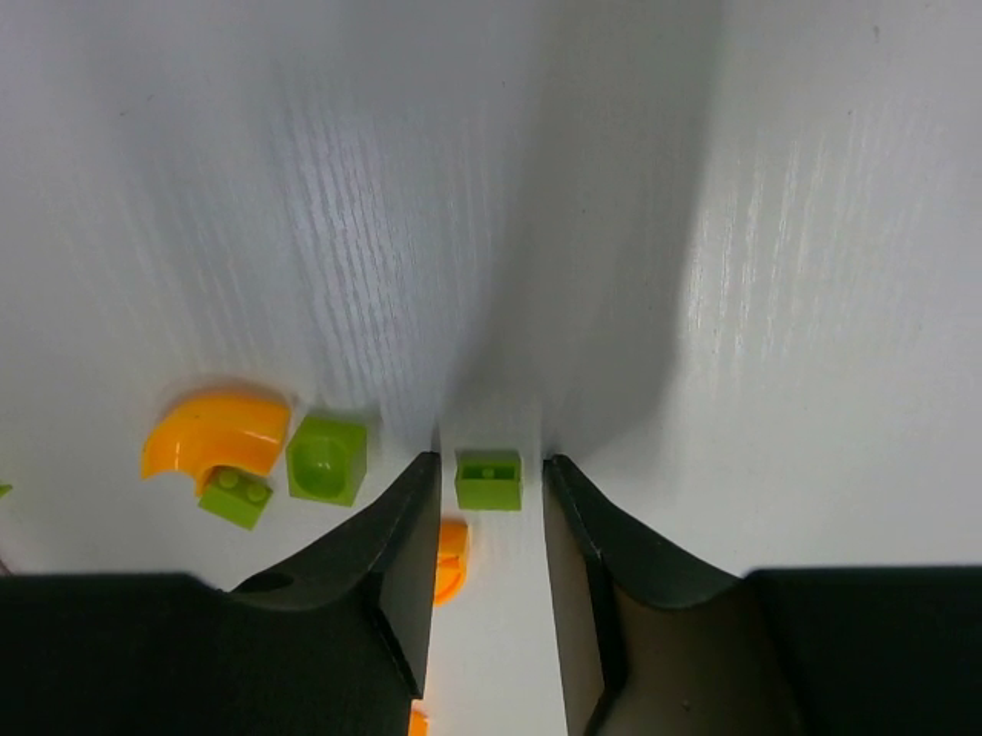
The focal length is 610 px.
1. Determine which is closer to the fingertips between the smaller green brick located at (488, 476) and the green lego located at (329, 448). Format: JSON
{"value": "smaller green brick"}
